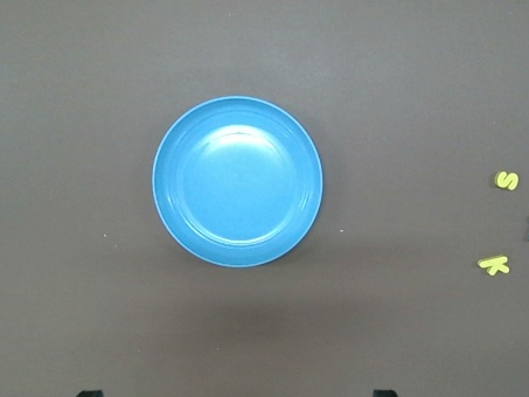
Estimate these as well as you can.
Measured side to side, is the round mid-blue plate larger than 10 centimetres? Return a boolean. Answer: True
